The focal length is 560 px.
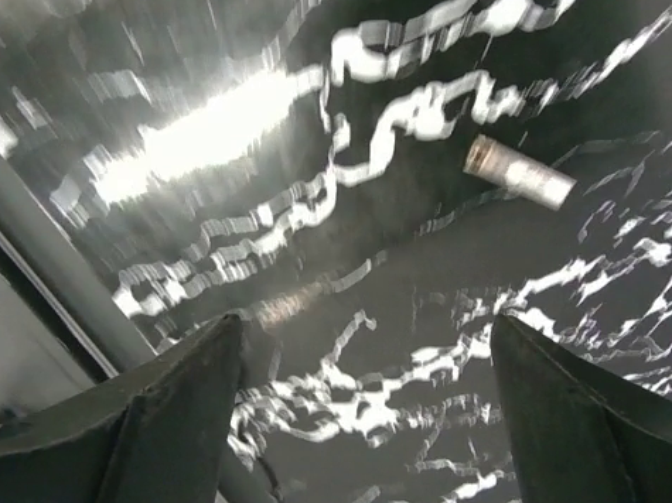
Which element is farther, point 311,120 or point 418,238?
point 418,238

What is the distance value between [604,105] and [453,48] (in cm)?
8.2

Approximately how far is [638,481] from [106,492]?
0.069m

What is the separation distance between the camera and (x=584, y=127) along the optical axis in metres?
0.272

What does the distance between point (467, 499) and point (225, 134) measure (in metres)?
0.288

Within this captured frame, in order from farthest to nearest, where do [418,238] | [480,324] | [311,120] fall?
[480,324] > [418,238] > [311,120]

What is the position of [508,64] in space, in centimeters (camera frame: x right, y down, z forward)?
(8.3, -9.0, 26.2)

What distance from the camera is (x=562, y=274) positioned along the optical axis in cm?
30.6

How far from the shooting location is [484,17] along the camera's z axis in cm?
25.4

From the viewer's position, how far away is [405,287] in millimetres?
311

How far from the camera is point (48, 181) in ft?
0.959

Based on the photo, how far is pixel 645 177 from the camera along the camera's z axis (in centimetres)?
28.2

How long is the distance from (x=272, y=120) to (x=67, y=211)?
0.393 ft

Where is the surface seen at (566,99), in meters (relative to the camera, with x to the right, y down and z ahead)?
(0.114, -0.076, 0.267)

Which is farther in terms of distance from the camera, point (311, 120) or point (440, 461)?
point (440, 461)

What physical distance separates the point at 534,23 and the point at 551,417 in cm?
21.5

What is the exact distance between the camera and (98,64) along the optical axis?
10.55 inches

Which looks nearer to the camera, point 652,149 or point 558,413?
point 558,413

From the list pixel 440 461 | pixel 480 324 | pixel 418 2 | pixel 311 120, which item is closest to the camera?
pixel 418 2

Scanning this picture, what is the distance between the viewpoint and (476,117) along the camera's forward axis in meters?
0.272

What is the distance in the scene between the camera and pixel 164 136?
281mm

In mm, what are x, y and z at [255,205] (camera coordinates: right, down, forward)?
(-42, -24, 294)

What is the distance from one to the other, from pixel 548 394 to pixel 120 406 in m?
0.073
